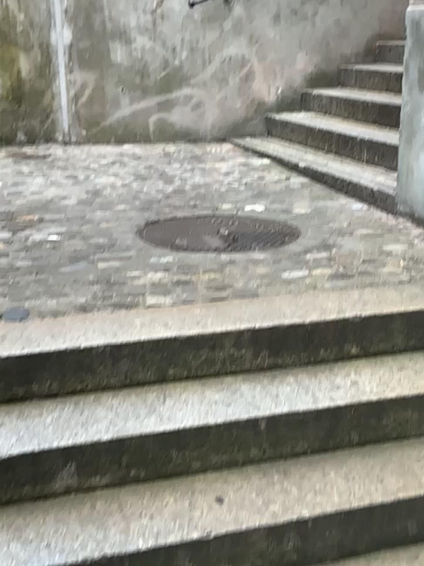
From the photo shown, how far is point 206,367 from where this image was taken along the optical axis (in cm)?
293

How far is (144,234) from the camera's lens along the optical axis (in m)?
4.22

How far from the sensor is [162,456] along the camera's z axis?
8.74ft

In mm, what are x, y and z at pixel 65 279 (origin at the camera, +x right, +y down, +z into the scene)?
(-545, -15, 3558)

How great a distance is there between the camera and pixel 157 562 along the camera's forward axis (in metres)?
2.35

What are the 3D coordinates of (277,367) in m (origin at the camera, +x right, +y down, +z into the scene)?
(0.21, 0.27, 2.97)

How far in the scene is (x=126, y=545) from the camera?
2360mm

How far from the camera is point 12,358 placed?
2809mm

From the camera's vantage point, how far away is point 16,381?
281cm

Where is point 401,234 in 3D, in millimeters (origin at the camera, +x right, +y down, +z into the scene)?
(862, -219, 4251)

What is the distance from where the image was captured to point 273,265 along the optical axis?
371 cm

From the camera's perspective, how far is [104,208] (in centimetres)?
475
